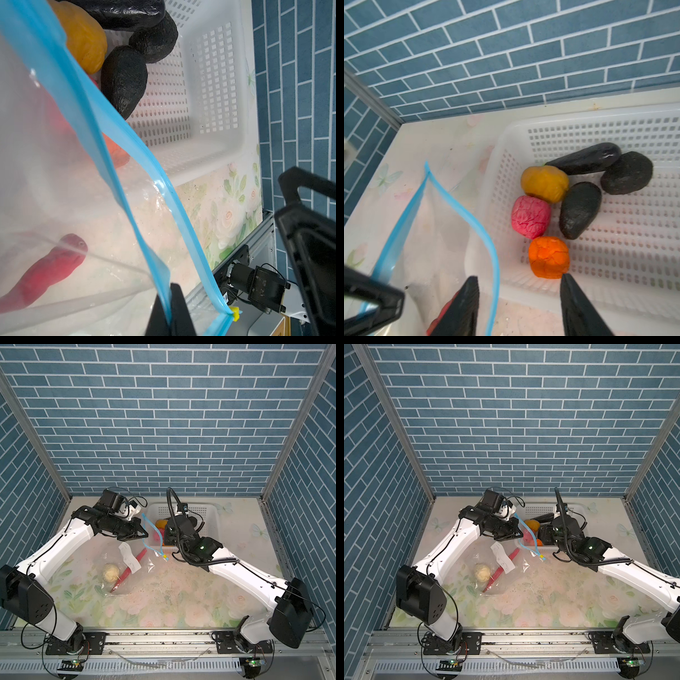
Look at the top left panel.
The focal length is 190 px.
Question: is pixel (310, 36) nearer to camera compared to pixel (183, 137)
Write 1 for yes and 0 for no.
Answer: 0

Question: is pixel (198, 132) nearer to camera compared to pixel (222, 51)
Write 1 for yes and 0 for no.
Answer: 0

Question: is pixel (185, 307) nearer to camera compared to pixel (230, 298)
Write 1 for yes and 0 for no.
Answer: 1

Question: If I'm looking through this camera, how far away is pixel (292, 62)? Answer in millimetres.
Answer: 588mm

